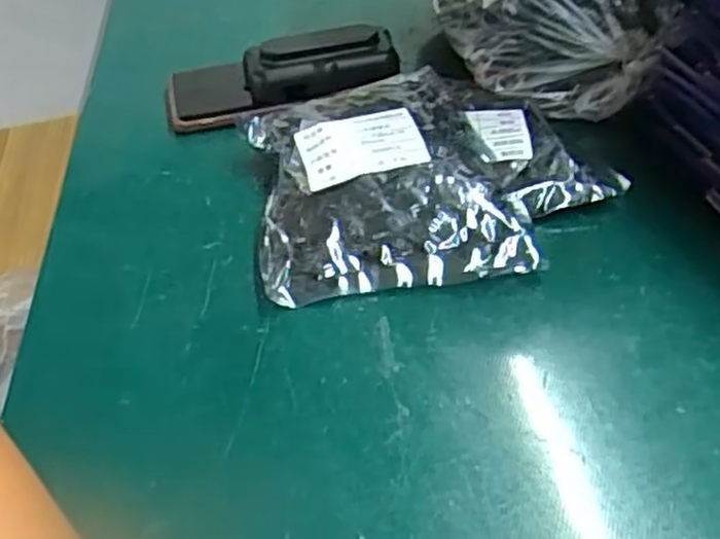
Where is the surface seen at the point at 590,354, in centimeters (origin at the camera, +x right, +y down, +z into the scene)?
(10.8, 4.0, 35.2)

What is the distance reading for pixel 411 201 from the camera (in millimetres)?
406

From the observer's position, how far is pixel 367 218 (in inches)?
15.93

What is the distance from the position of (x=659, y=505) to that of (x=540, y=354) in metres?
0.085

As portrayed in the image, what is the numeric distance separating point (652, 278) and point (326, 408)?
7.07 inches

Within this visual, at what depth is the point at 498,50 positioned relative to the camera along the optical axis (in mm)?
481

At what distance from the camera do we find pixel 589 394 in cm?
33.5

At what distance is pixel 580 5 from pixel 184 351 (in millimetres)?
304

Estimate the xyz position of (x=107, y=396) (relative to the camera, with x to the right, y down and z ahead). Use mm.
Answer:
(-116, 58, 346)

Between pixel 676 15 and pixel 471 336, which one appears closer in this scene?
pixel 471 336

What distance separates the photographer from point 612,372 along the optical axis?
343 millimetres

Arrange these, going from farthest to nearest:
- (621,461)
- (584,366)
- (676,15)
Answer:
(676,15)
(584,366)
(621,461)

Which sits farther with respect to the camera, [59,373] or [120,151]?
[120,151]

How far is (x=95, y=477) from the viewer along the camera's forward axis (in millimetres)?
313

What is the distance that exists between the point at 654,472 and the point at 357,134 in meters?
0.236

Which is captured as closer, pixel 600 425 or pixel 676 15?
pixel 600 425

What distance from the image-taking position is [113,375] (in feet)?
1.165

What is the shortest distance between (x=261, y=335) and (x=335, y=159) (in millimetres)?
113

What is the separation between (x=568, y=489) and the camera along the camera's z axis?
0.986 ft

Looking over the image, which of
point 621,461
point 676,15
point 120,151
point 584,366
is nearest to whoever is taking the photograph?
point 621,461

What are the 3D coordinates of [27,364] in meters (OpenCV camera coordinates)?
(-0.157, 0.045, 0.355)

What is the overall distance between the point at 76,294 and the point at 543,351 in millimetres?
240

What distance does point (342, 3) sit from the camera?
676 millimetres
